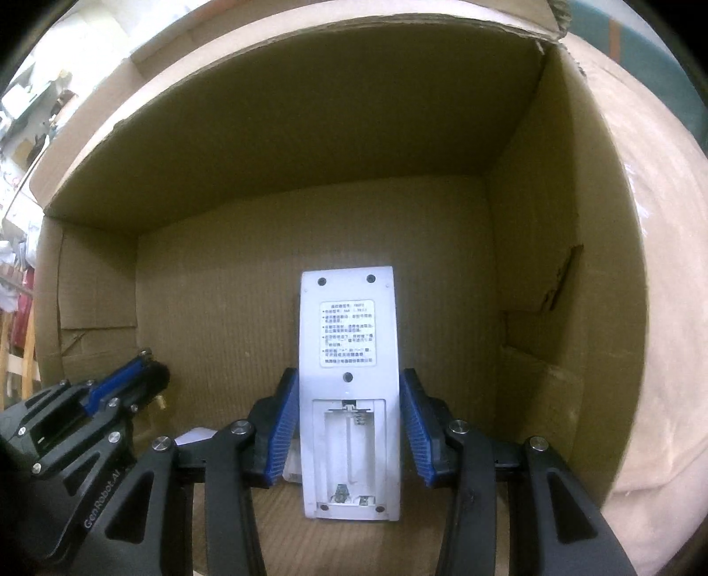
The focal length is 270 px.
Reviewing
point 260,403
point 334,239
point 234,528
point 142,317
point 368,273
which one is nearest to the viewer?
point 234,528

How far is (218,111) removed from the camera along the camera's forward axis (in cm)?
7.2

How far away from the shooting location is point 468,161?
117mm

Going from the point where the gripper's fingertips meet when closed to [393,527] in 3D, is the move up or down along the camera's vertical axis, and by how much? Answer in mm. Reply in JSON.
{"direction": "down", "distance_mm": 67}

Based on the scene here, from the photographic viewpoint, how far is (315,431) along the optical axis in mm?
112

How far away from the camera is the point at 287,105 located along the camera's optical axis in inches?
3.03

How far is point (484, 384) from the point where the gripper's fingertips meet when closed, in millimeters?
71

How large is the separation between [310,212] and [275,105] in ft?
0.256

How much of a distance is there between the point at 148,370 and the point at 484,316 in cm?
19.4

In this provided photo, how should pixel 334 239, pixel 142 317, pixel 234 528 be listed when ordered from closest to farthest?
pixel 234 528 → pixel 334 239 → pixel 142 317

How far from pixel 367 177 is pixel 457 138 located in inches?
2.25

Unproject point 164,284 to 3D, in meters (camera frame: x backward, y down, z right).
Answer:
(-0.175, -0.018, -0.145)

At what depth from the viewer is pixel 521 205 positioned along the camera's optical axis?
0.320 feet

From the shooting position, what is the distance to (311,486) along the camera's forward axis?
105 mm

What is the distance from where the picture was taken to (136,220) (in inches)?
5.89

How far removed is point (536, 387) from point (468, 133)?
0.372 ft

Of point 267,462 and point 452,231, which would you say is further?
point 452,231

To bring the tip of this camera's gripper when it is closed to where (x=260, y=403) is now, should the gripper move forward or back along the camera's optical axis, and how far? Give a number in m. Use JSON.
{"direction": "back", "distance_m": 0.039}

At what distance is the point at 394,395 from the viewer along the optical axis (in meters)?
0.110

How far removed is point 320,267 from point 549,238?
0.378 feet

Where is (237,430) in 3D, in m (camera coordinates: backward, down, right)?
(-0.073, 0.038, -0.036)

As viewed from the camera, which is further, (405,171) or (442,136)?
(405,171)

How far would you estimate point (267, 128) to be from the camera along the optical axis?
0.090 meters

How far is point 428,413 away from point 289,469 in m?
0.091

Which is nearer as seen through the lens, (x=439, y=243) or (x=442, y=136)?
(x=442, y=136)

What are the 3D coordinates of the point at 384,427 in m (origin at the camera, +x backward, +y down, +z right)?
(-0.108, 0.051, 0.014)

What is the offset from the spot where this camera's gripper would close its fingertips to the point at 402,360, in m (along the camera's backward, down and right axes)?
(-0.011, -0.008, 0.025)
